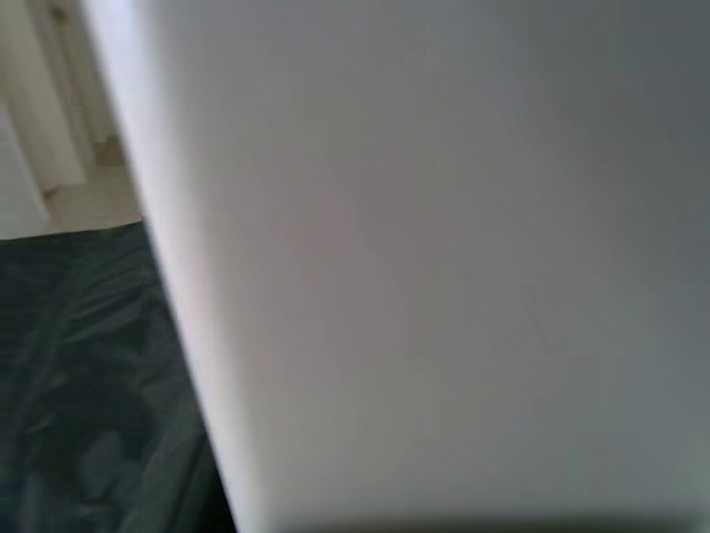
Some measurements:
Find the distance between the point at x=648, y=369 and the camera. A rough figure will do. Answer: 5cm
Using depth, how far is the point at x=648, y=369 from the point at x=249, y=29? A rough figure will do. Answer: 5cm
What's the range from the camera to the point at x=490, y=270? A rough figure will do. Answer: 5cm
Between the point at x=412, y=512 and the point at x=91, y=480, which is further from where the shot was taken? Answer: the point at x=91, y=480
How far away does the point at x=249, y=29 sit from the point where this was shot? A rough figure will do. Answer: 4cm
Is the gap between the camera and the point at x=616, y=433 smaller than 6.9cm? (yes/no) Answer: yes
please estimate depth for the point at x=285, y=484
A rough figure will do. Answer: 6cm
